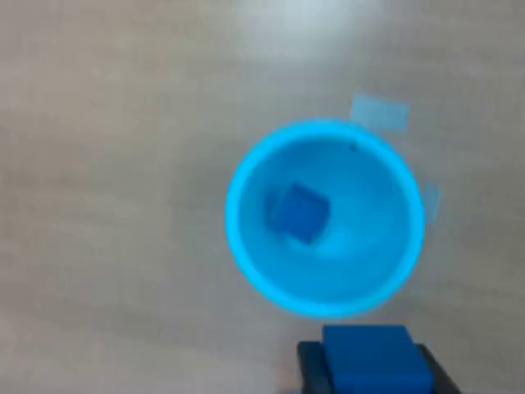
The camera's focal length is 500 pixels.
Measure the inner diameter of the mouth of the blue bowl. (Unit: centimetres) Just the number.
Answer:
9.2
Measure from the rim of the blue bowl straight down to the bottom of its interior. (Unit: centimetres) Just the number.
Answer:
6.8
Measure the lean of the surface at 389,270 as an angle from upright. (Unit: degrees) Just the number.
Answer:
5
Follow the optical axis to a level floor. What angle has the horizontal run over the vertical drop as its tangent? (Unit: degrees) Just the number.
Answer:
18
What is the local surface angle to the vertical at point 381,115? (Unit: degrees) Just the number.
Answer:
89
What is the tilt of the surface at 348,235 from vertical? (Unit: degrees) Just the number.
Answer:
84
